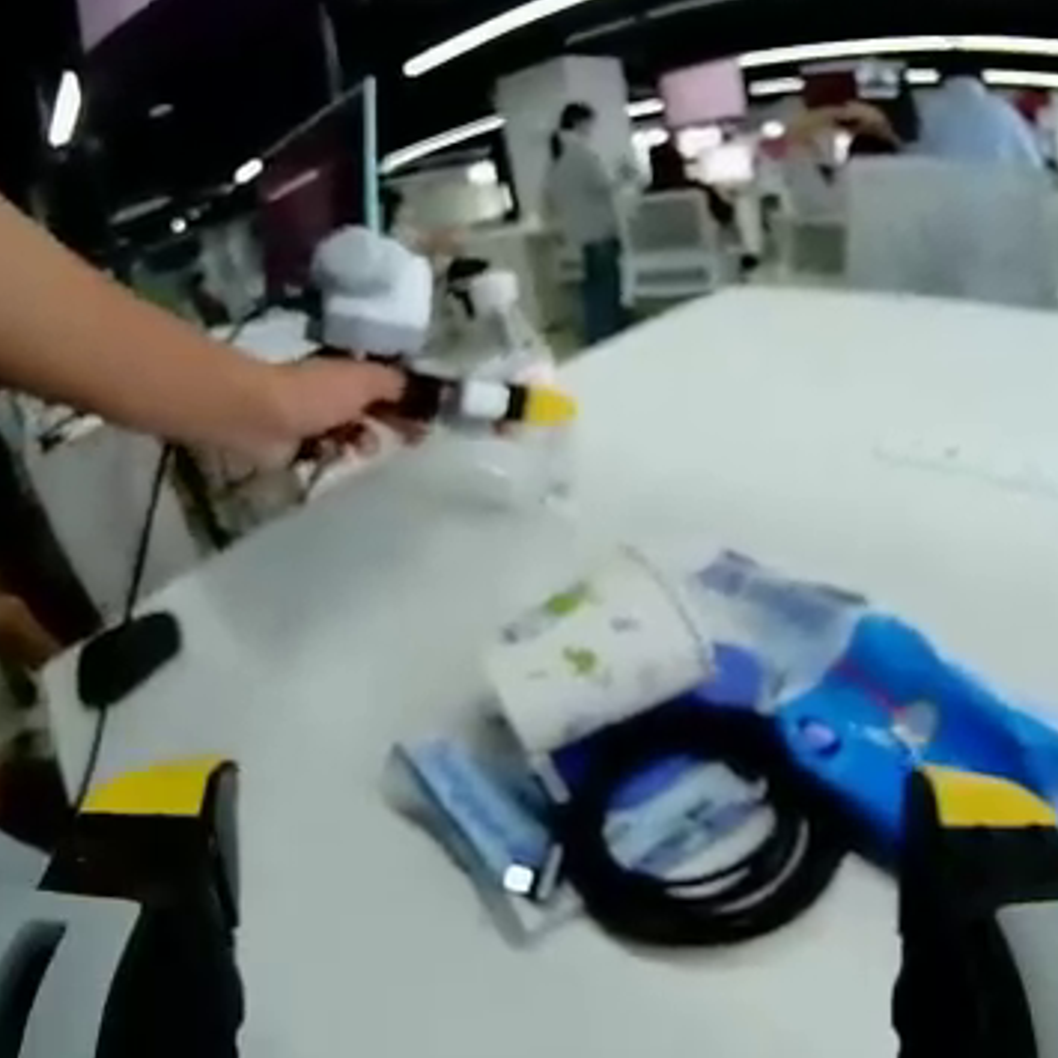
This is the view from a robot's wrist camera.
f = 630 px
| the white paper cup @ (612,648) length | 8.3 centimetres |
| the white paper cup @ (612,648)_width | 5.7 centimetres |
